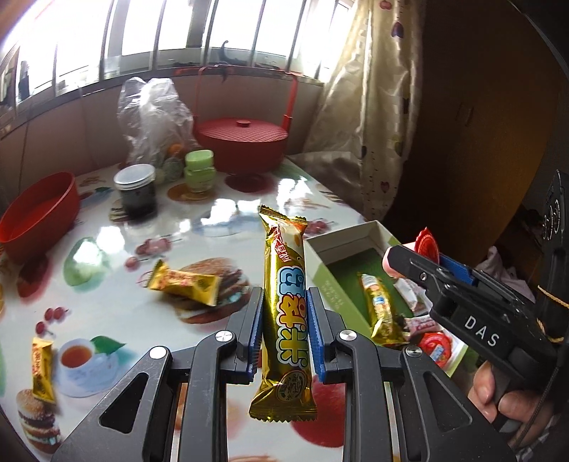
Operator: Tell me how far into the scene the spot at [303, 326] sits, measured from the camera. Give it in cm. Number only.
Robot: 9.8
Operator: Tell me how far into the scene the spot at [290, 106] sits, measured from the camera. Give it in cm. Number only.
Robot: 46.6
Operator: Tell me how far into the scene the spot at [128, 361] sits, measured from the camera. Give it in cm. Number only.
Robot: 14.7
